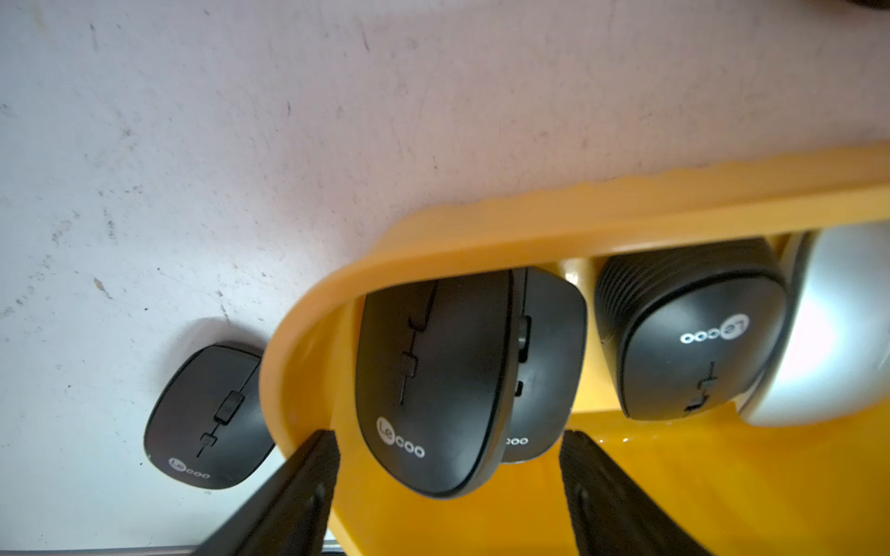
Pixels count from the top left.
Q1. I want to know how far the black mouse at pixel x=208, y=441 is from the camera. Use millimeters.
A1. approximately 151 millimeters

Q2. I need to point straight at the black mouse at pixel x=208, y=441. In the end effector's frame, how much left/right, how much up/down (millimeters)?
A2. left 115 millimeters; down 48 millimeters

